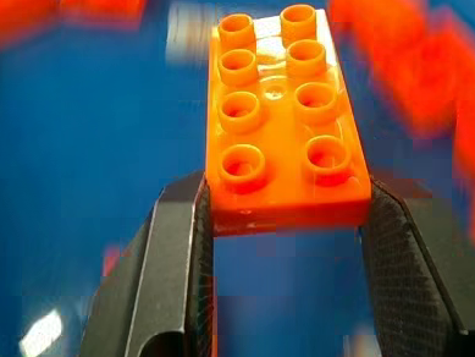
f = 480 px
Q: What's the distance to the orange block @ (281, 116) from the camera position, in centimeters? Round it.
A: 10
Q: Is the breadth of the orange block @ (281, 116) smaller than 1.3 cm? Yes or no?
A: No
